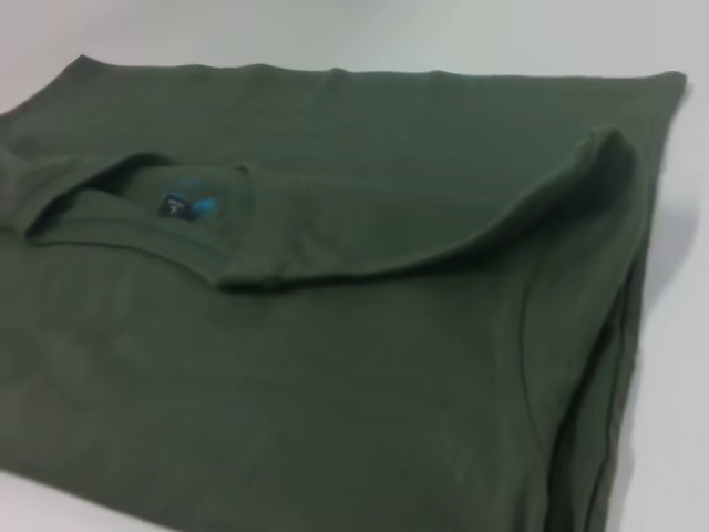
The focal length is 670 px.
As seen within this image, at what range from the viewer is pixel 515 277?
32.8 cm

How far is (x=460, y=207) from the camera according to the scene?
0.377 metres

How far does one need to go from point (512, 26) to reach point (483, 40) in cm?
3.7

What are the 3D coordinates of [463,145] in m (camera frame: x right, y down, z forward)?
(0.067, -0.080, 0.439)

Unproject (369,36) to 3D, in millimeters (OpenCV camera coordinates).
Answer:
(8, -214, 619)

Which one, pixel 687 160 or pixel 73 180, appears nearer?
pixel 687 160

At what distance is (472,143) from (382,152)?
5.9 cm

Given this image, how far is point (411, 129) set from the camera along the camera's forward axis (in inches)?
18.39

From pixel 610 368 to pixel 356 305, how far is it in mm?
121

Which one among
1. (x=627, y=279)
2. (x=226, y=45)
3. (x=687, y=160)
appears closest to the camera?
(x=627, y=279)

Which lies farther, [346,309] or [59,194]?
[59,194]

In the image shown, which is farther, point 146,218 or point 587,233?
point 146,218

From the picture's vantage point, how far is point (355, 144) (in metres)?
0.462

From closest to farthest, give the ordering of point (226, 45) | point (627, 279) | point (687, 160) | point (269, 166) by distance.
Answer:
point (627, 279)
point (687, 160)
point (269, 166)
point (226, 45)

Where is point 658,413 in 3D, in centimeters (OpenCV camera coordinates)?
(10.9, 5.3, 24.9)

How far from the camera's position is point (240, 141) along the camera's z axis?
0.489m

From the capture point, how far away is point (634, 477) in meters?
0.231

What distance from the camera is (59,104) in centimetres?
59.7

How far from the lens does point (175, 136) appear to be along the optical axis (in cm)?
50.9

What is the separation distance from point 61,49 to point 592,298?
64.7 centimetres

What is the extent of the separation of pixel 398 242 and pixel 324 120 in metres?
0.174

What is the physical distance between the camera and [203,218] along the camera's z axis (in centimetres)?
40.9

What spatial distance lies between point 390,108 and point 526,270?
21.3 centimetres
